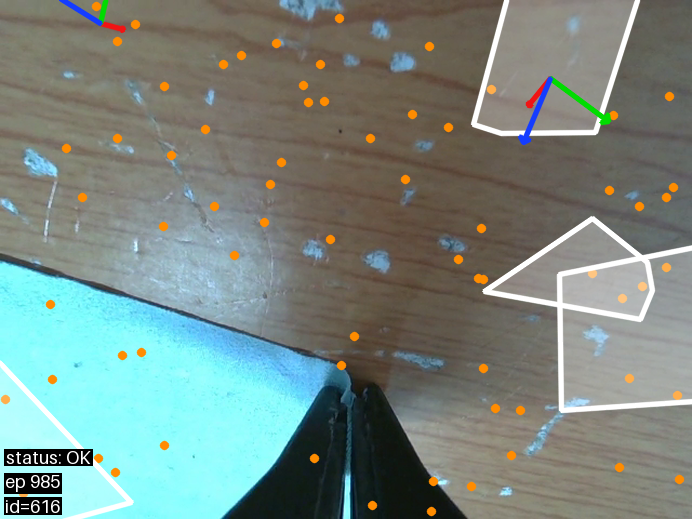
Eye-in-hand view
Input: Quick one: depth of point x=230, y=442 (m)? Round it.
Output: The camera is 0.10m from point x=230, y=442.
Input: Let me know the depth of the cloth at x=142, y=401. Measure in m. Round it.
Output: Approximately 0.10m.
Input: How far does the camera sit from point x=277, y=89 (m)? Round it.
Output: About 0.07m from the camera.
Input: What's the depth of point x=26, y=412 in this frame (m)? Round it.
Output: 0.11m.
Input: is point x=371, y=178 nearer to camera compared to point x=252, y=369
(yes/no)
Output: yes
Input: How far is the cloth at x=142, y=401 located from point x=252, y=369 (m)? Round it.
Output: Straight line: 0.03m.
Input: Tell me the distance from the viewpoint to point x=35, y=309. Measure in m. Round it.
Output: It's roughly 0.09m from the lens.
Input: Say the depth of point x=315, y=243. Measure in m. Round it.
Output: Close to 0.08m.
